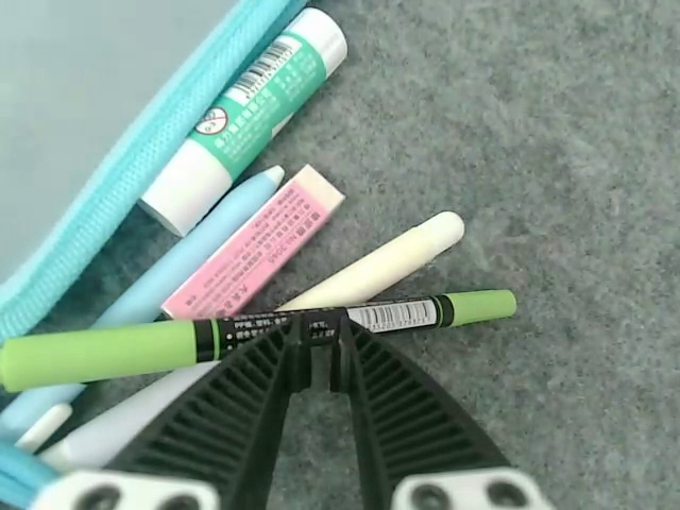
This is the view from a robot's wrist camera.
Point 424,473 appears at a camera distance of 0.08 m.
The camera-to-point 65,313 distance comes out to 0.14 m.
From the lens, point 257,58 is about 0.15 m away.
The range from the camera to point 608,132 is 0.19 m.
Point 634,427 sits 0.17 m from the camera.
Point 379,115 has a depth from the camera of 0.17 m.
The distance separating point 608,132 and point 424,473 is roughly 0.16 m.
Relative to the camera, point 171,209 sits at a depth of 0.13 m.
